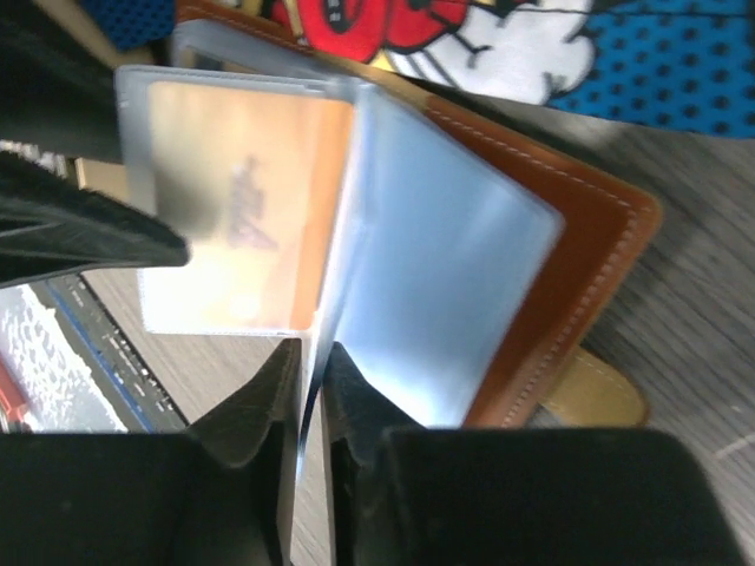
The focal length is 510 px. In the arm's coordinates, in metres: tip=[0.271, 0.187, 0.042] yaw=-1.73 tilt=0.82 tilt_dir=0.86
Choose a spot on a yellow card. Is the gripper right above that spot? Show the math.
Yellow card: at (237, 223)
Going straight down, the gripper lands at: (356, 320)
Gap right in the picture ≈ -0.029 m
Gap up in the picture ≈ 0.032 m
Picture right, in the arm's axes = (cos(yaw), sin(yaw)) = (cos(-1.73), sin(-1.73)) = (-0.159, -0.987)
Picture up, in the arm's axes = (-sin(yaw), cos(yaw)) = (0.987, -0.159)
Move = gap right × picture right + gap up × picture up = -0.029 × (-0.159, -0.987) + 0.032 × (0.987, -0.159) = (0.036, 0.024) m
Target = tip + move = (0.271, 0.187) + (0.036, 0.024) = (0.307, 0.211) m
Length of the move = √(0.036² + 0.024²) = 0.043 m
Lined up (within 0.02 m)? 0.043 ≥ 0.02, so no
